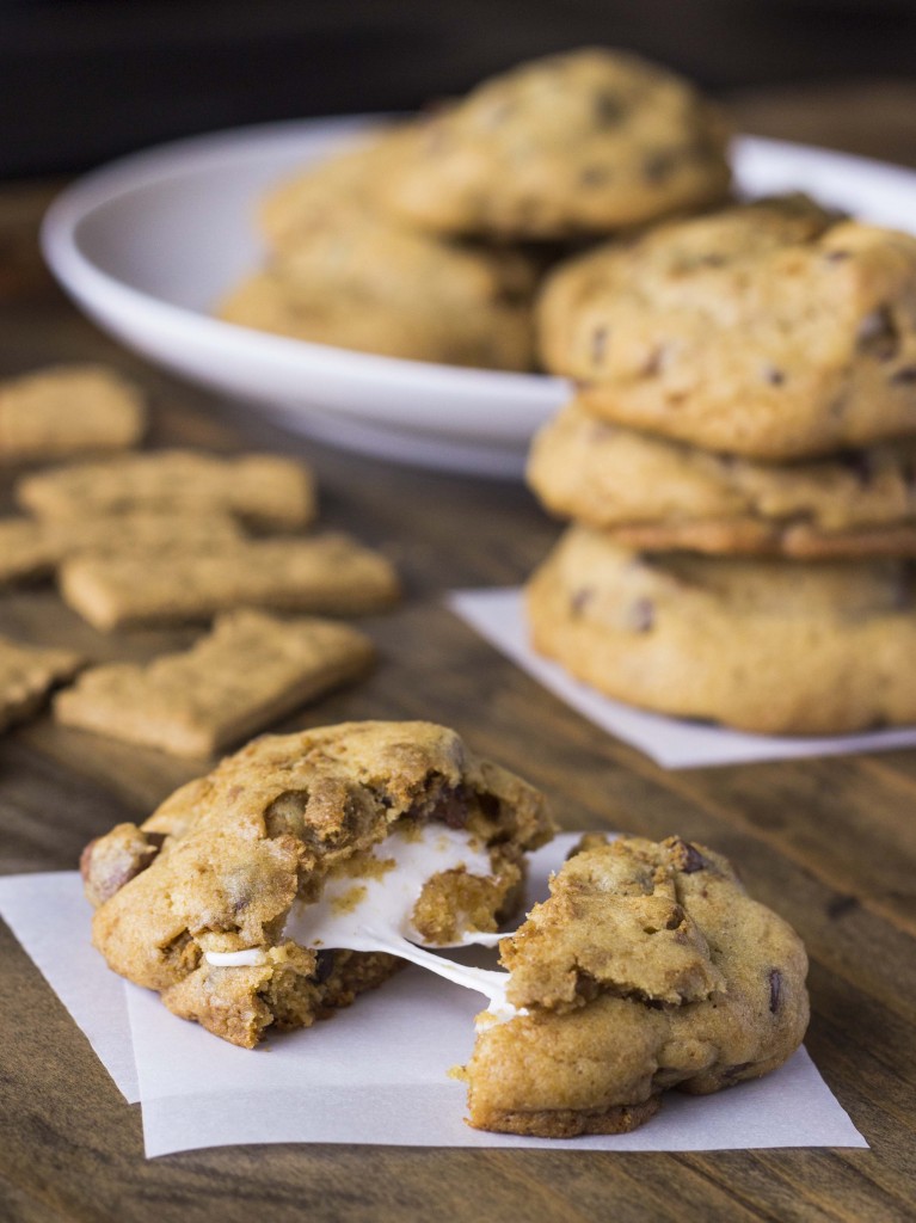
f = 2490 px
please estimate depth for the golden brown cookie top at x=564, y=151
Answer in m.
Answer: Roughly 0.55 metres from the viewpoint.
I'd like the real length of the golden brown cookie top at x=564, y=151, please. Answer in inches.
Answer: 3 inches.
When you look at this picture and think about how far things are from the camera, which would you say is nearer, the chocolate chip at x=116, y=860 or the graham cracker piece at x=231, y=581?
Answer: The closer one is the chocolate chip.
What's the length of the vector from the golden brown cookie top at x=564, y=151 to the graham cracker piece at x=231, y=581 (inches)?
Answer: Looks like 5 inches.
